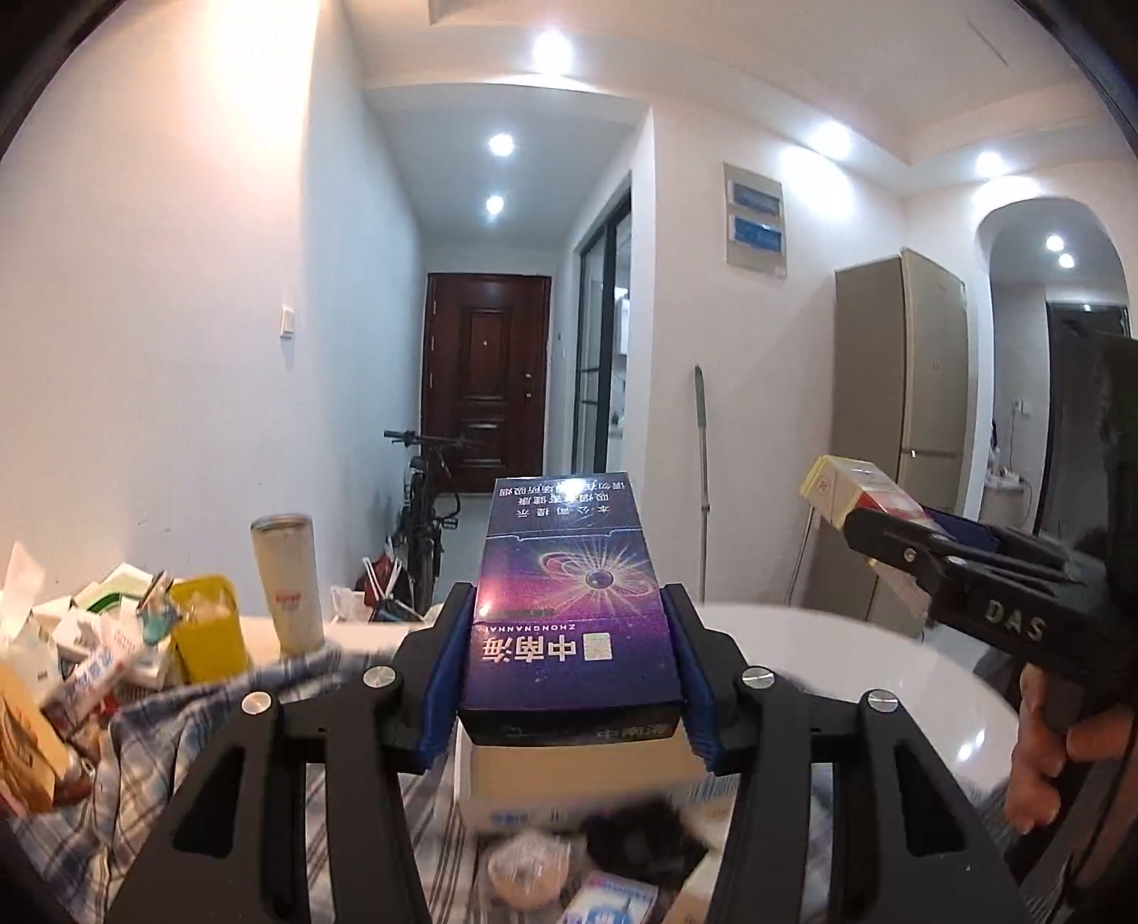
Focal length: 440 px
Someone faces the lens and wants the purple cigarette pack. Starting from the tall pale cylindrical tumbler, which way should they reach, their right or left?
left
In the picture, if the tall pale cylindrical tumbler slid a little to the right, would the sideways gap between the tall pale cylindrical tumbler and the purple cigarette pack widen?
no
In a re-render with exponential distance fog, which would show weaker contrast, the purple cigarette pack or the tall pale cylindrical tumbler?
the tall pale cylindrical tumbler
